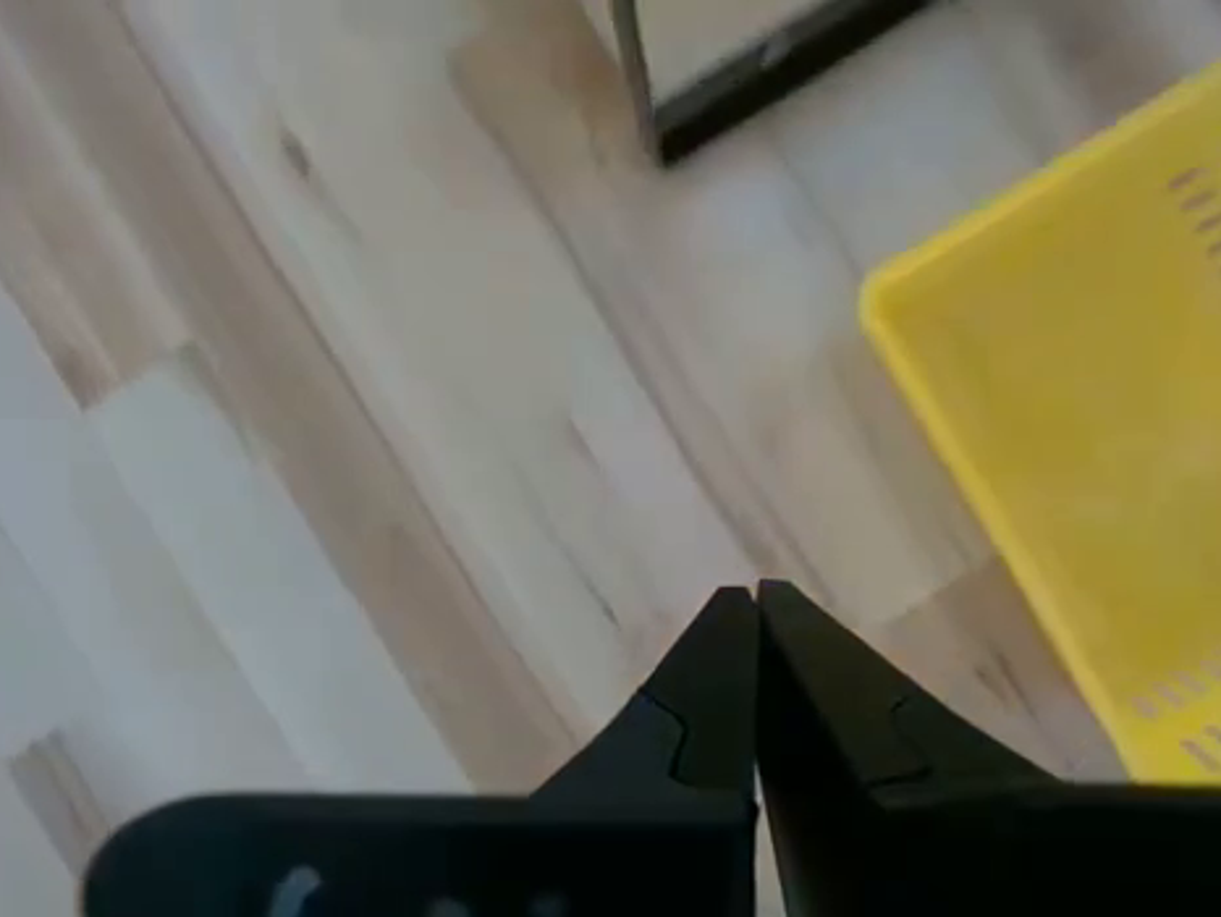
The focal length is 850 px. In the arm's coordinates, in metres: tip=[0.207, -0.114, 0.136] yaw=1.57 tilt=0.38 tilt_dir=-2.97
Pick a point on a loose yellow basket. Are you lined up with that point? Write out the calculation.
Loose yellow basket: at (1203, 449)
Where the gripper would land: (736, 544)
Offset right in the image ~ 0.130 m
Offset up in the image ~ 0.028 m
Image right, in the arm's axes = (cos(yaw), sin(yaw)) = (cos(1.57), sin(1.57)) = (0.001, 1.000)
Image up, in the arm's axes = (-sin(yaw), cos(yaw)) = (-1.000, 0.001)
Move = offset right * image right + offset up * image up = 0.130 * (0.001, 1.000) + 0.028 * (-1.000, 0.001) = (-0.028, 0.130) m
New position = tip + move = (0.207, -0.114) + (-0.028, 0.130) = (0.179, 0.016) m
Distance to move = sqrt((-0.028)**2 + 0.130**2) = 0.133 m
Lined up (within 0.02 m)? 0.133 >= 0.02, so no
